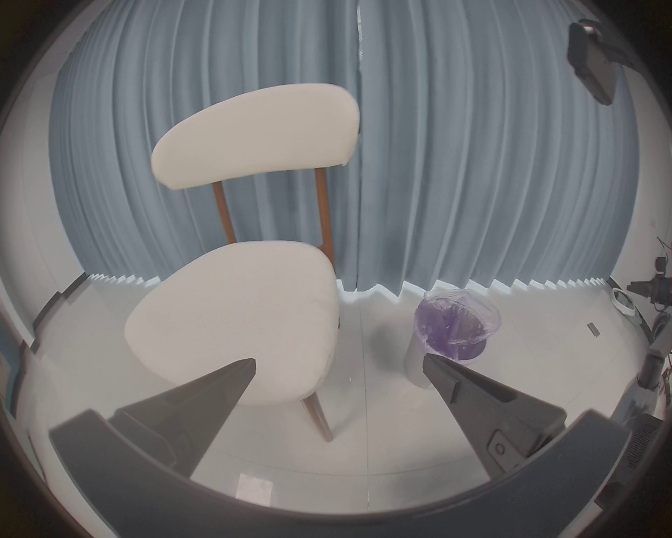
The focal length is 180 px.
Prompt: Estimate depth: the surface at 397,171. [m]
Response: 0.629 m

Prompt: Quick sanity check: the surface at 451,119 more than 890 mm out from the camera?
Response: nope

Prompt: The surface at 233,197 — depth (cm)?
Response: 66.6 cm

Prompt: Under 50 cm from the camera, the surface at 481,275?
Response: nope

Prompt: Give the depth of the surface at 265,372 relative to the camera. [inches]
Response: 7.5 in

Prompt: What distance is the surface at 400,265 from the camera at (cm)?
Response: 77.8 cm

